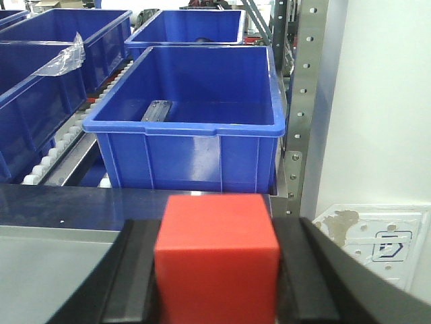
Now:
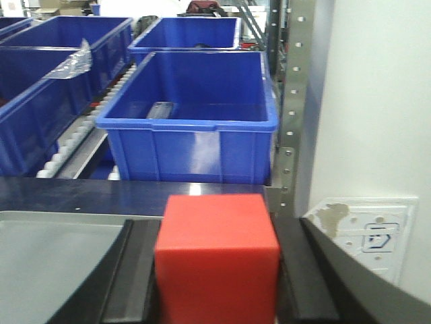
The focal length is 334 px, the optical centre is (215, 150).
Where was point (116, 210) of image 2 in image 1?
[105, 223]
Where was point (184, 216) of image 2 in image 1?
moved
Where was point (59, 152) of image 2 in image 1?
[49, 155]
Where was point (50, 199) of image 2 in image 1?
[34, 209]
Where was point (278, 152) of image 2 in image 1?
[284, 156]
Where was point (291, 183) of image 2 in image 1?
[298, 190]
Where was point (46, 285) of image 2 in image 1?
[21, 314]
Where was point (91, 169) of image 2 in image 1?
[81, 174]
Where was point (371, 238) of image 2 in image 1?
[382, 247]
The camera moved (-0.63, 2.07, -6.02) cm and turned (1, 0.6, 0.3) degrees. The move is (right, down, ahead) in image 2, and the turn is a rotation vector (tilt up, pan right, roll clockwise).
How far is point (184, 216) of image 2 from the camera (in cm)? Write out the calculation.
Match in image 1: it moved, so can't triangulate
Estimated depth ≈ 9.7 cm
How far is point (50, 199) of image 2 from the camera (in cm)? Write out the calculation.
Match in image 1: (34, 209)
Lens distortion: small
Corrected for the turn = (34, 209) rotated by (-1, -0.6, -0.3) degrees = (29, 216)
Shift in x = 29 - 50 = -21 px
Pixels from centre = 29 - 215 = -186 px
Depth = (focal length · move right - pixels from centre · move ahead) / shift = (334 · (-0.63) - (-186) · (-6.02)) / (-21) = (-210.42 - 1119.72) / (-21) = -1330.14 / (-21) = 63.3 cm
